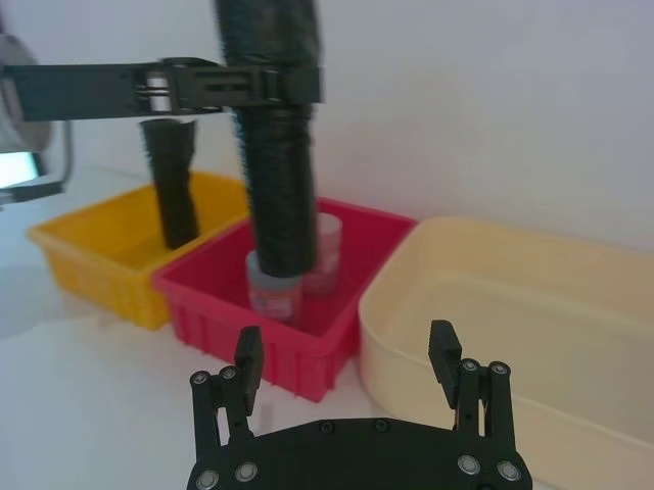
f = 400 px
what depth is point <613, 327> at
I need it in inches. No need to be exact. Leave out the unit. 16
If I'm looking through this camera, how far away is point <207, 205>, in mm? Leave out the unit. 558
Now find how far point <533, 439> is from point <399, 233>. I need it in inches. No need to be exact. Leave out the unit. 10
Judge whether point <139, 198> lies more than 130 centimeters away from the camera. no
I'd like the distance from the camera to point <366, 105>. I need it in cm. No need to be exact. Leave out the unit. 48
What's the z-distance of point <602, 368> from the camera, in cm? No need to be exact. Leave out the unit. 36
